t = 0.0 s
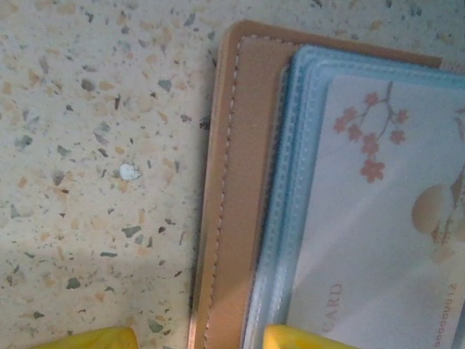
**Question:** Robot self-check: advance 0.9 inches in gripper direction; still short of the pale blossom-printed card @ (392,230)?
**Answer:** No

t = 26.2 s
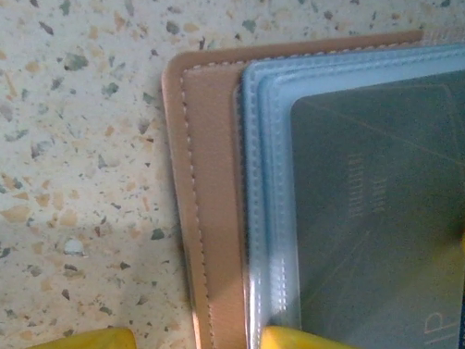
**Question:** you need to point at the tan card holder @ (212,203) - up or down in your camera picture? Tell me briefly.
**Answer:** Up, in the image.

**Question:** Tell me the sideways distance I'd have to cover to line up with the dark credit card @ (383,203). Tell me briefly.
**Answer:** Close to 1.8 inches right.

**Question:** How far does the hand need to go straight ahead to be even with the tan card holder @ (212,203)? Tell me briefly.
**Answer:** That'd be 0.2 inches.

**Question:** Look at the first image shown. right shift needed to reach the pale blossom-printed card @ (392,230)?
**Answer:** Yes

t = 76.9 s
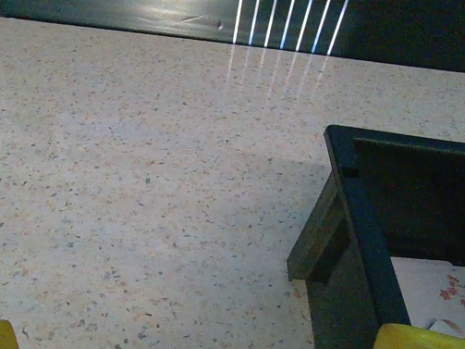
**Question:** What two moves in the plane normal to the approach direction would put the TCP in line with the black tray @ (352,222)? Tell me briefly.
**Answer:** Move the gripper 2.1 inches right and 0.5 inches up.

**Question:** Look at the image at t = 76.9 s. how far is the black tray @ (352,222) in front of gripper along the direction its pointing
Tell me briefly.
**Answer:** 1.6 inches more.

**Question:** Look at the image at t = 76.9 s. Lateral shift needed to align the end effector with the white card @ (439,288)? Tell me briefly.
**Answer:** Should be 5.2 inches right.

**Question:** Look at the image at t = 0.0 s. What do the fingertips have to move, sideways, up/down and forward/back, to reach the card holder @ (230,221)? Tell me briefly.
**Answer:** 0.3 inches right, 1.3 inches up and 0.3 inches forward.

